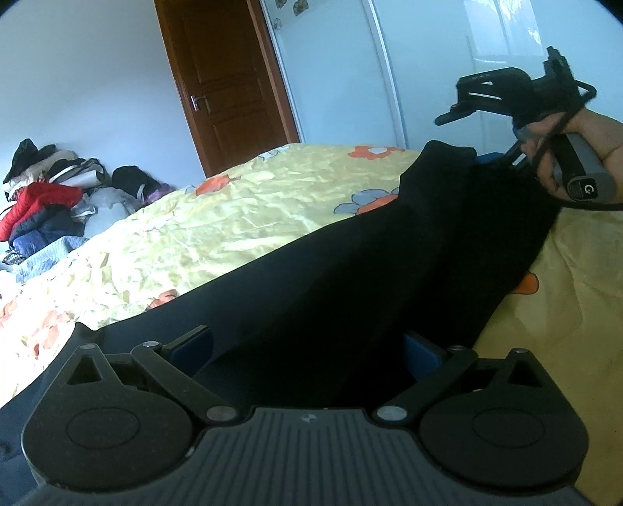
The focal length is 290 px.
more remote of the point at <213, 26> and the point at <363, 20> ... the point at <213, 26>
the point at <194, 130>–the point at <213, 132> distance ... 0.17 metres
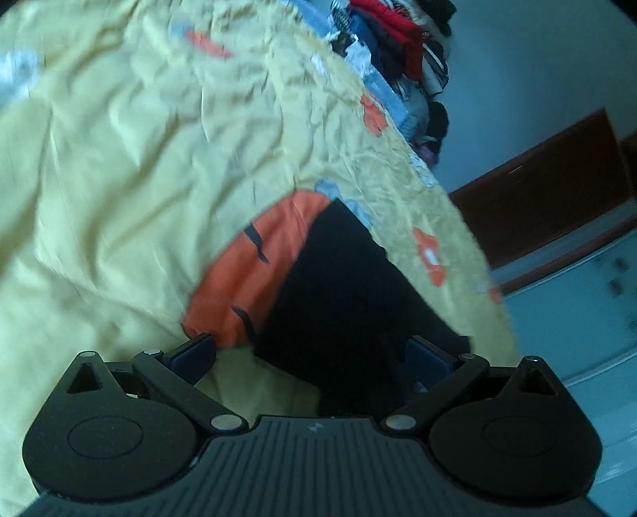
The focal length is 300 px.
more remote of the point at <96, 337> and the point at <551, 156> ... the point at <551, 156>
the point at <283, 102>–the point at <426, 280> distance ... 0.30 metres
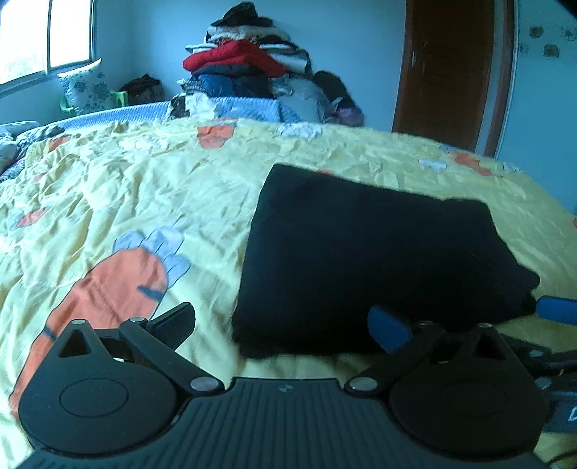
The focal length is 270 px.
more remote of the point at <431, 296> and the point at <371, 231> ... the point at <371, 231>
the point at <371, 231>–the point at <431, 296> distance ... 0.08 metres
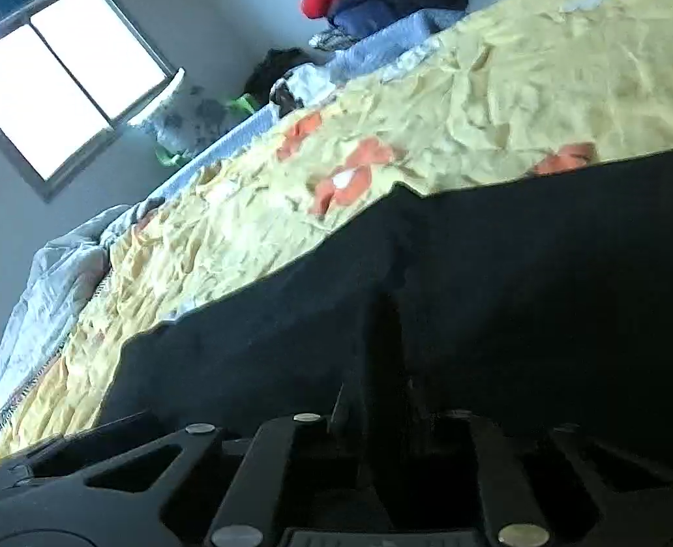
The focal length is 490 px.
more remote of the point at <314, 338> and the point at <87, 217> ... the point at <87, 217>
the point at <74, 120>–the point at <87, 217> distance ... 0.56 metres
